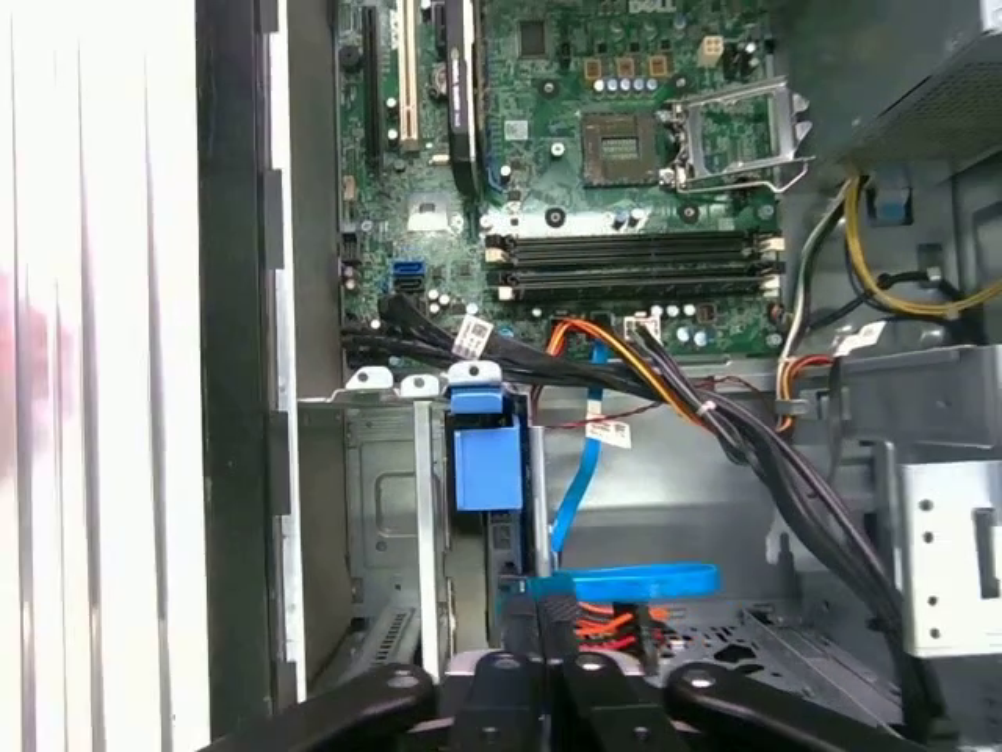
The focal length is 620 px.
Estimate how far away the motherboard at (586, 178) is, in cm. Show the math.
True size ≈ 23.2 cm
Endpoints: (342, 178), (758, 178)
Size in the image = 758 - 342 = 416 px
Distance from the camera = focal length × true size / size in the image = 620 × 23.2 / 416 = 34.6 cm
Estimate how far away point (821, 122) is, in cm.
31.1
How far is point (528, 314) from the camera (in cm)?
33.9
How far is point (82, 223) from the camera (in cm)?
36.8
